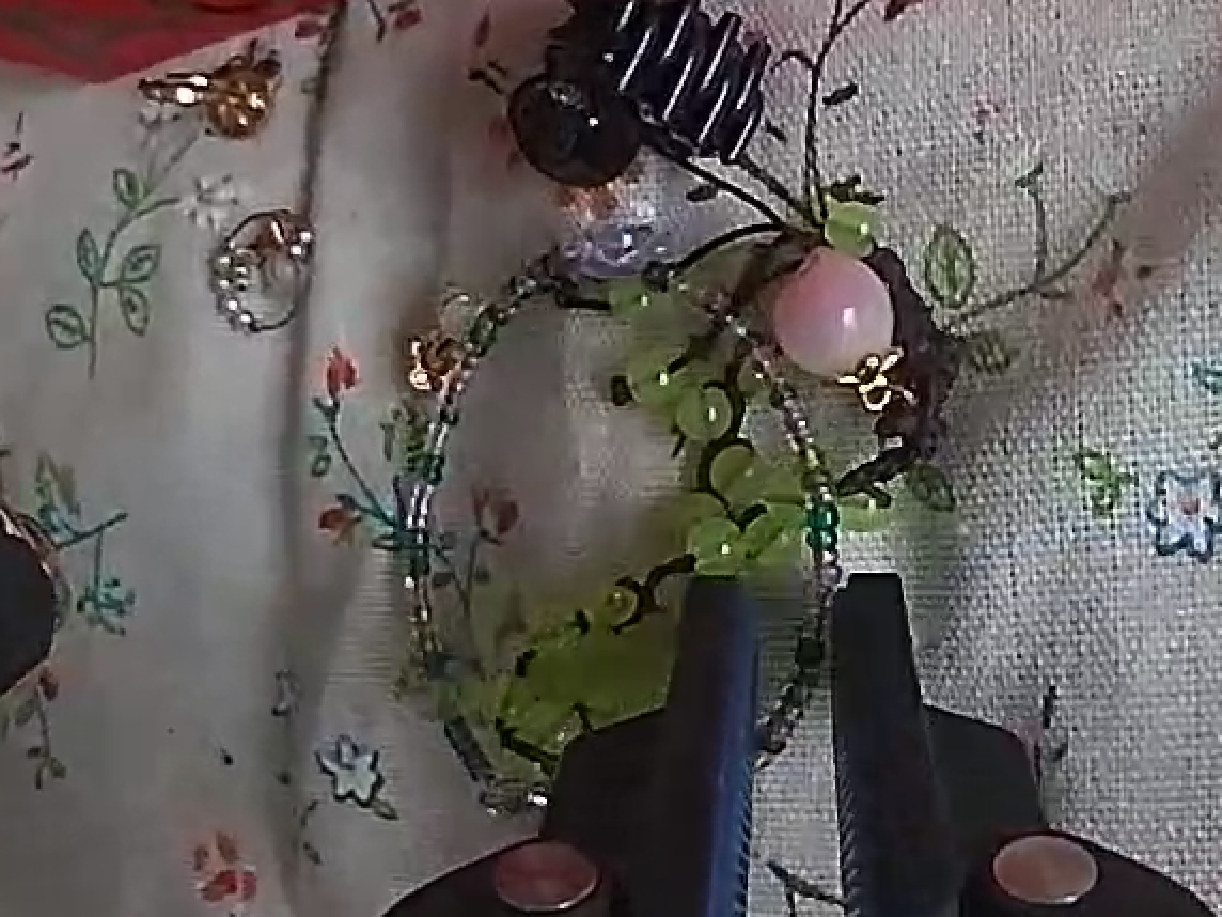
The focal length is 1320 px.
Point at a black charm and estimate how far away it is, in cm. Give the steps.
Pixel: (659, 92)
Endpoints: (545, 45), (750, 145)
Span in the image = √((750 - 545)² + (145 - 45)²) = 228 px
True span ≈ 2.4 cm
Distance from the camera = focal length × true span / span in the image = 1320 × 2.4 / 228 = 13.9 cm
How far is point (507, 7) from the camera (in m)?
0.158
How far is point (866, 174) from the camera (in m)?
0.136
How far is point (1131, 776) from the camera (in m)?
0.116
